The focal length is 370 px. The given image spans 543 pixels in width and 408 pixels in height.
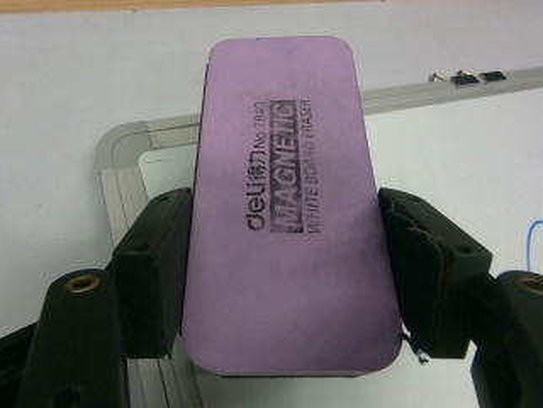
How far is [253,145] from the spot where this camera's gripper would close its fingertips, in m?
0.03

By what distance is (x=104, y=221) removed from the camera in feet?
0.51

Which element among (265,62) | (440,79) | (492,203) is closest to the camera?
(265,62)

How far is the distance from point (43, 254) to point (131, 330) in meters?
0.10

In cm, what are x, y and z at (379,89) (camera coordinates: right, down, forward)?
(6.4, -6.8, 22.3)

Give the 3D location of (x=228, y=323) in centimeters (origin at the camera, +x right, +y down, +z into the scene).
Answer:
(-1.0, 2.6, 8.0)

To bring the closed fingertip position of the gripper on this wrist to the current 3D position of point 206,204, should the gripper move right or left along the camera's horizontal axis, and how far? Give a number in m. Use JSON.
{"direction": "left", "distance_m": 0.019}

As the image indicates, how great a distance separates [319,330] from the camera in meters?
0.08

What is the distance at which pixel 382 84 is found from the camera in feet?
0.80

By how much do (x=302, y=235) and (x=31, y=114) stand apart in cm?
16.3

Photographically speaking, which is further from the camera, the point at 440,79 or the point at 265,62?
the point at 440,79

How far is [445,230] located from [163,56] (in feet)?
0.64

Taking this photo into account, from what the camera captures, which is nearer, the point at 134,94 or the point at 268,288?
the point at 268,288

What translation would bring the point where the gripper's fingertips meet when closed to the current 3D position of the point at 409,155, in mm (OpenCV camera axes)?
(70, -33, 86)

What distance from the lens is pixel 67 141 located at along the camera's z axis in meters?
0.17

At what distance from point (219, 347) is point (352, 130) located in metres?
0.07

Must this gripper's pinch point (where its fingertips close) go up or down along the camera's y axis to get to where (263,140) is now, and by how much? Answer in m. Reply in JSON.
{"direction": "up", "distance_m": 0.025}

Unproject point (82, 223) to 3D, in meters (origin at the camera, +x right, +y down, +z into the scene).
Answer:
(-0.081, 0.008, 0.152)

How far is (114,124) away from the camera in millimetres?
183

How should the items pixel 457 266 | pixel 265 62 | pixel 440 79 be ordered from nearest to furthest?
1. pixel 457 266
2. pixel 265 62
3. pixel 440 79

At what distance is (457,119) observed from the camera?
224mm

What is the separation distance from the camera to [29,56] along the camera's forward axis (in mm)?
197

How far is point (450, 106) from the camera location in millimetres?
230

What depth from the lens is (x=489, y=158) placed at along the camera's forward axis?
212 mm

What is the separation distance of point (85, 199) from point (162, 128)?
4.8cm

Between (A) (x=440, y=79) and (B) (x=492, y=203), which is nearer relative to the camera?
(B) (x=492, y=203)
